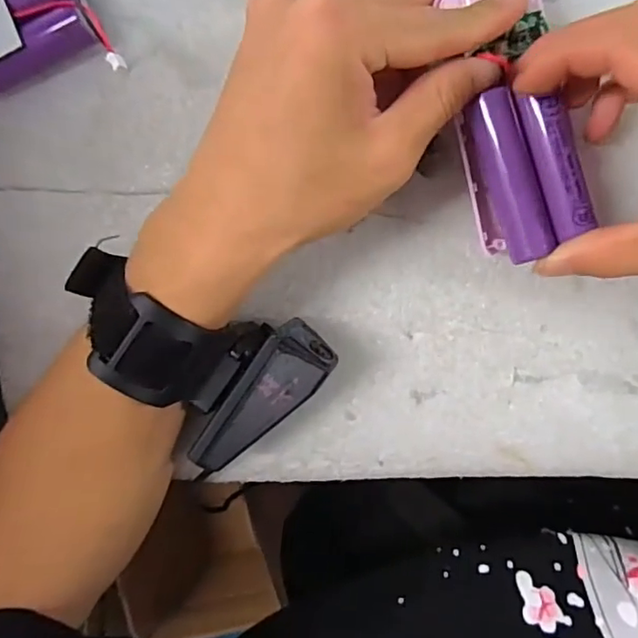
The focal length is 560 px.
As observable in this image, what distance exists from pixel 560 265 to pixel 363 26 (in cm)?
11.0

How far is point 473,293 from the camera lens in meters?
0.24

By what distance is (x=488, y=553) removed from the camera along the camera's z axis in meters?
0.24

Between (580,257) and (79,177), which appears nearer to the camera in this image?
(580,257)

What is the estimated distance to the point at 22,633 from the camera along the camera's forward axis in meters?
0.24

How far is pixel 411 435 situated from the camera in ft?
0.83

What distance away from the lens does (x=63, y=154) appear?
0.27 metres

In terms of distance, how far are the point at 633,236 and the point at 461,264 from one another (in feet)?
0.24

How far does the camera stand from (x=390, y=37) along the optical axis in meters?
0.17

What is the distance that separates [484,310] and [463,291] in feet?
0.04

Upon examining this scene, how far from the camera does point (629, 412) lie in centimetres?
23.1

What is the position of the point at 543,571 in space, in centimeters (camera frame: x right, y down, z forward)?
(9.5, 10.6, 23.2)

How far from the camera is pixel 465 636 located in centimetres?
21.8

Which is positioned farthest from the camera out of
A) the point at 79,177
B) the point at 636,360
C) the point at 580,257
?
the point at 79,177

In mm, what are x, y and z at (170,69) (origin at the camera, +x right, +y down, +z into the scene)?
(-66, -113, 255)

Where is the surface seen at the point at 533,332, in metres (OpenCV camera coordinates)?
(0.095, 0.005, 0.237)

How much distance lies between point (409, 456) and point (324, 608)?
0.08 metres

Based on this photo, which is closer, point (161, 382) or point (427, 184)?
point (161, 382)

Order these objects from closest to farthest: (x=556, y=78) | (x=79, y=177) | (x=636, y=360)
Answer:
(x=556, y=78) < (x=636, y=360) < (x=79, y=177)

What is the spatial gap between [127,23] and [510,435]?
251 mm

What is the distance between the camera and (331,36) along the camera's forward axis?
6.45 inches

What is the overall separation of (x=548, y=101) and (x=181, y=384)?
0.17 metres

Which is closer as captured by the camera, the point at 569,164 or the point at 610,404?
the point at 569,164
